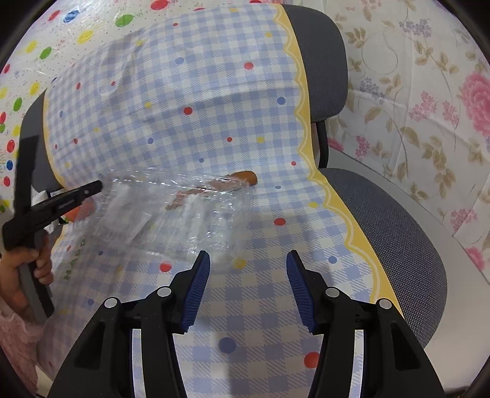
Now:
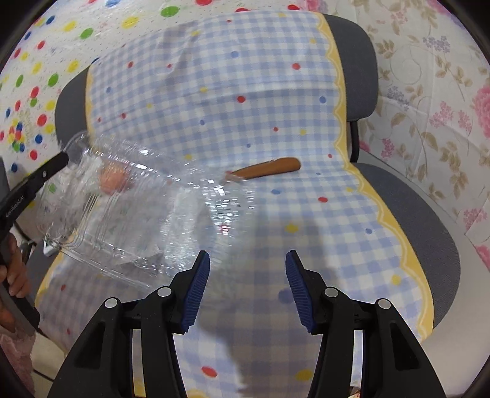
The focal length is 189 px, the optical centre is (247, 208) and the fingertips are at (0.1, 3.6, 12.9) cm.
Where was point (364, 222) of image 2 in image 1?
[327, 247]
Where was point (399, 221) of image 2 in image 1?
[372, 241]
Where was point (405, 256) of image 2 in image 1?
[377, 286]
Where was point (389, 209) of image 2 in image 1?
[360, 227]
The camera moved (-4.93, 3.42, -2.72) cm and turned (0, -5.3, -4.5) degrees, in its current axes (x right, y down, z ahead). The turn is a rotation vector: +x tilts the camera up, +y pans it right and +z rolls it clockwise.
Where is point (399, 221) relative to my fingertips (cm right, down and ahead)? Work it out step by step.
In image 1: (372, 241)
Lens distortion: too large to triangulate
Estimated depth ~ 19.8 cm
Right of the camera ~ 21.1 cm
Down from the camera ~ 1.7 cm
From the fingertips = (right, down, depth) - fingertips = (21.1, 1.7, 19.8) - (0.1, 3.6, 12.9) = (21.0, -1.9, 6.9) cm
If I closed now, would that point be between the fingertips? no
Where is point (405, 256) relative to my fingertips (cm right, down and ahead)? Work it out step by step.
In image 1: (377, 286)
Lens distortion: too large to triangulate
Estimated depth ~ 15.8 cm
Right of the camera ~ 18.6 cm
Down from the camera ~ 5.6 cm
From the fingertips = (right, down, depth) - fingertips = (18.6, 5.6, 15.8) - (0.1, 3.6, 12.9) = (18.5, 2.0, 2.9) cm
If I closed now, would that point be between the fingertips? no
